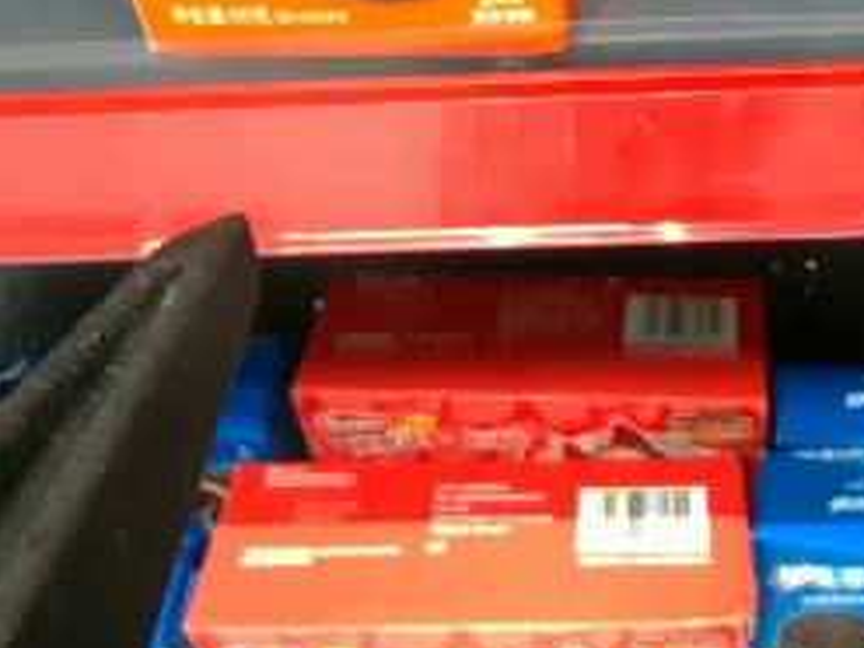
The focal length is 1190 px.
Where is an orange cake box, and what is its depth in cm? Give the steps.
Location: (473, 614)
Edge pixels: (187, 620), (753, 615)
Size in pixels = sqrt((753 - 187)**2 + (620 - 615)**2) = 566 px
True size ~ 22.3 cm
Depth = focal length * true size / size in pixels = 1190 * 22.3 / 566 = 46.9 cm
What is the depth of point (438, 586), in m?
0.476
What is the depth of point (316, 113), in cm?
26.6
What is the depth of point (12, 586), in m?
0.083
